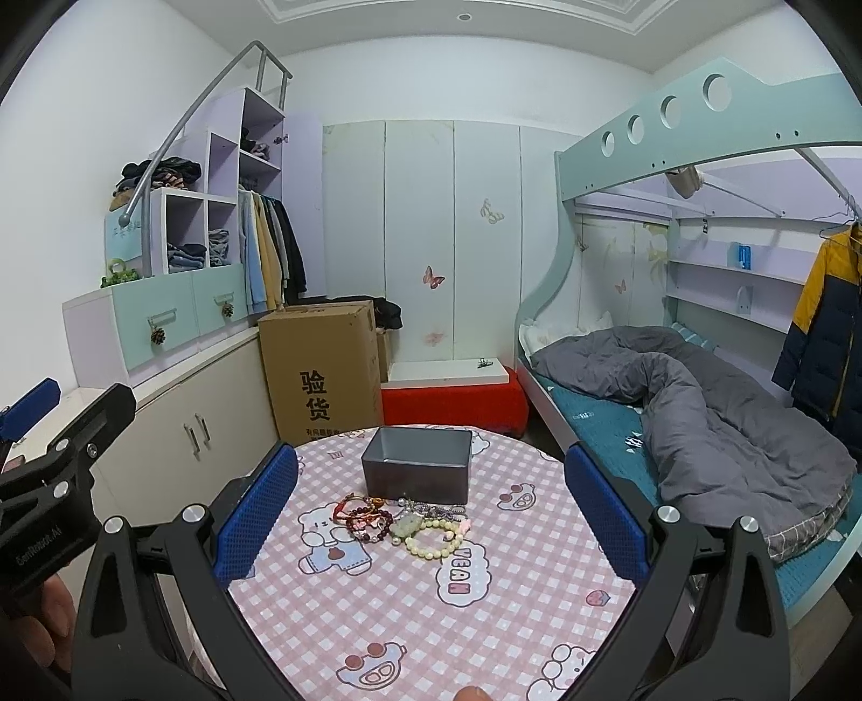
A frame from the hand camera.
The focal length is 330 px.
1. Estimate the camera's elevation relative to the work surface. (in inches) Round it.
The camera is at 13in.
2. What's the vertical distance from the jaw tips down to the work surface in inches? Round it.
I'd estimate 10in.
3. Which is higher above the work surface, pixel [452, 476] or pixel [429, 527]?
Pixel [452, 476] is higher.
